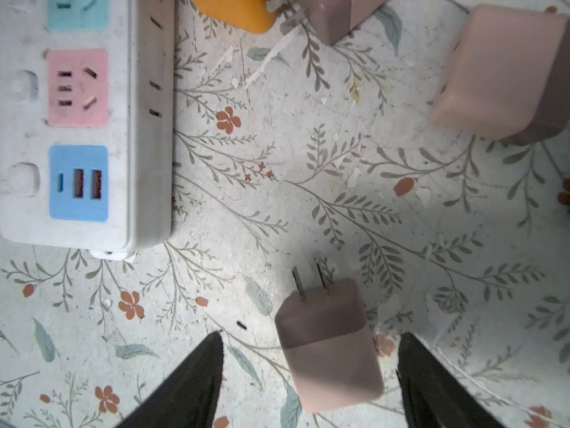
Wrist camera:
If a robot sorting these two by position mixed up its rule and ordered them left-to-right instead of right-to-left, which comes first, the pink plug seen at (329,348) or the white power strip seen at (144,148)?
the white power strip
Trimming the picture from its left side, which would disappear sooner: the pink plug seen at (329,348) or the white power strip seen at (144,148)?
the white power strip
